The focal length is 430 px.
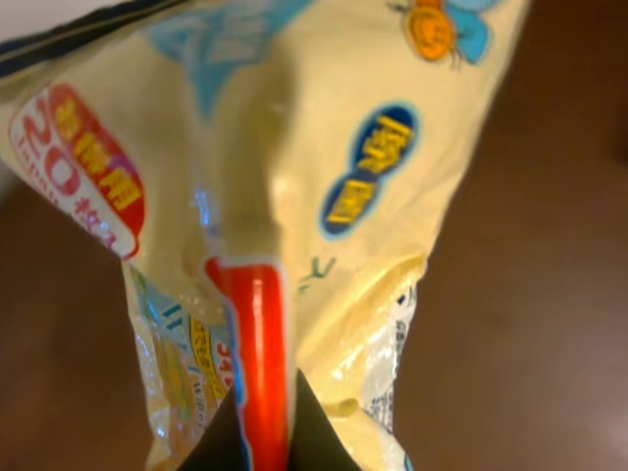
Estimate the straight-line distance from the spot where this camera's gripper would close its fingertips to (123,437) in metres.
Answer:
0.220

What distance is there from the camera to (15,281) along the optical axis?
276mm

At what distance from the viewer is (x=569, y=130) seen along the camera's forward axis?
0.799ft

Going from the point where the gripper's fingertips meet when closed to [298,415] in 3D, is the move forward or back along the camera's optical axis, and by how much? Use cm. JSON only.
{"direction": "back", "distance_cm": 2.5}

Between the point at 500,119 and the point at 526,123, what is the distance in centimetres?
1.4

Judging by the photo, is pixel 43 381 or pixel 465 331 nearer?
pixel 465 331

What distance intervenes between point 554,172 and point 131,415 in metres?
0.288

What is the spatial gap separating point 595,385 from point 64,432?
0.315 meters

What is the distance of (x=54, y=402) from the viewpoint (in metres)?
0.266

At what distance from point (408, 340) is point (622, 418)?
4.24 inches

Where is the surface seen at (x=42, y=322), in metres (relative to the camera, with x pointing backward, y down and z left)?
(-0.271, 0.060, 0.186)

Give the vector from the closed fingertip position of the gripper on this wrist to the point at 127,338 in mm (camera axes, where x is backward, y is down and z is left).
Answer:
(-169, 32, 110)

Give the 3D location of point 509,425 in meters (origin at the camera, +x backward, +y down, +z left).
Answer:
(-0.235, 0.101, -0.102)

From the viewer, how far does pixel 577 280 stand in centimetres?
23.7

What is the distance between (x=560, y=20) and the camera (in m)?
0.249

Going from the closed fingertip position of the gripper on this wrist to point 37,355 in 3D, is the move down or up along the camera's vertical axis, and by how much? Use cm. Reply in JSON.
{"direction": "down", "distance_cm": 4.8}

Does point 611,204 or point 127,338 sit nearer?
point 611,204

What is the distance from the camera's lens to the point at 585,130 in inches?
9.56

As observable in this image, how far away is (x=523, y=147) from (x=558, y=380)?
12.5 centimetres

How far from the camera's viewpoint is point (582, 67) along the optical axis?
245mm

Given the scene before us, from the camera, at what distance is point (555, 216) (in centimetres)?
24.1

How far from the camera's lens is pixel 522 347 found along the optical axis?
23.8 centimetres

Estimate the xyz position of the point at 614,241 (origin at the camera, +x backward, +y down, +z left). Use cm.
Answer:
(-23.7, 0.3, -15.5)

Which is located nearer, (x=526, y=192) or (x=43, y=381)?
(x=526, y=192)
